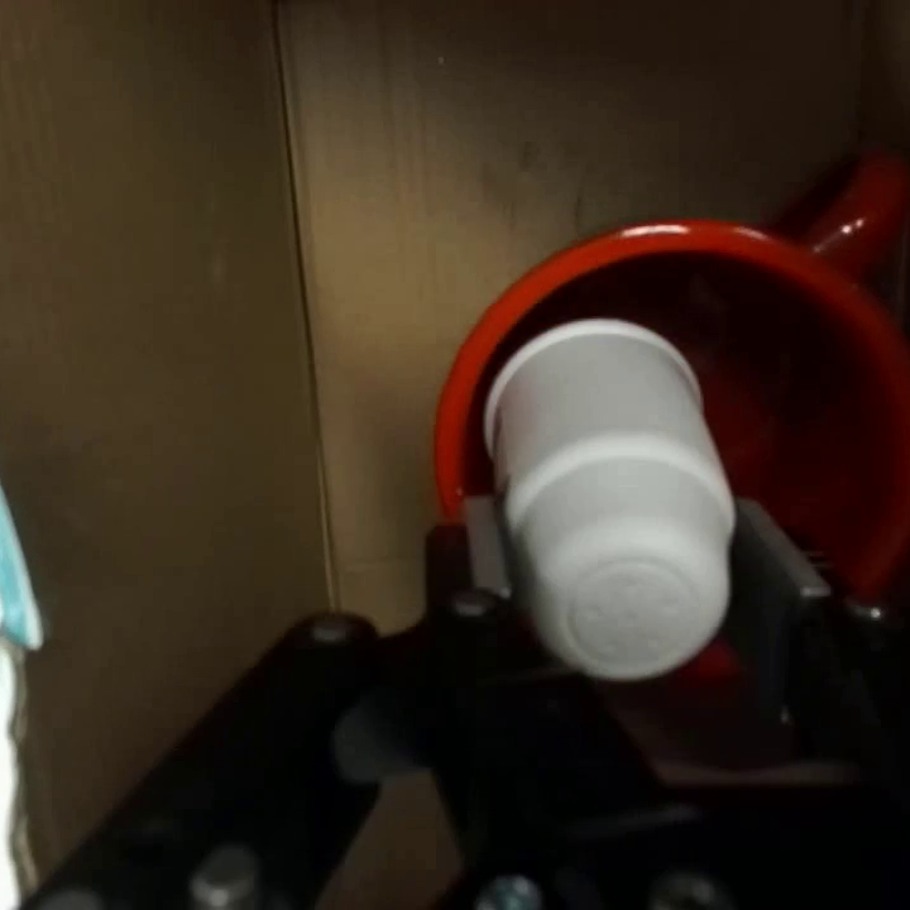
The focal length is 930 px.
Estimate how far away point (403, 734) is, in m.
0.117
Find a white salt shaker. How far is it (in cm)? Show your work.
Location: (619, 493)
Endpoints: (504, 520), (726, 478)
Size in pixels = sqrt((726 - 504)^2 + (520 - 478)^2) = 226 px
Actual size: about 3.6 cm
Depth = focal length * actual size / size in pixels = 930 * 3.6 / 226 = 14.8 cm
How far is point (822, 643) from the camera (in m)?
0.126
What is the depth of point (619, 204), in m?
0.236
